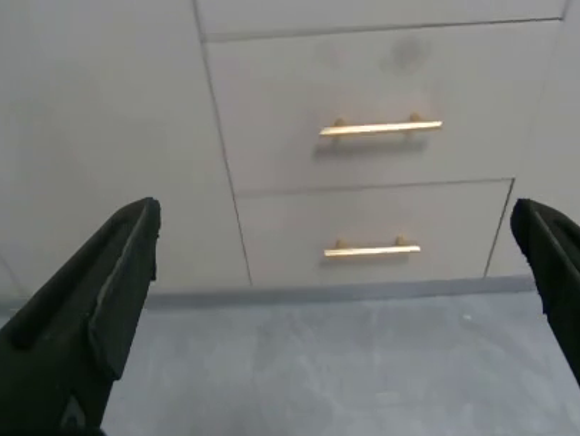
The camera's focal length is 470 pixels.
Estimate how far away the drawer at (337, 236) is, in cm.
76.0
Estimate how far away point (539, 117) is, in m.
0.621
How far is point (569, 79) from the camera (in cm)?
58.7
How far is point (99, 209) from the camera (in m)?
0.685
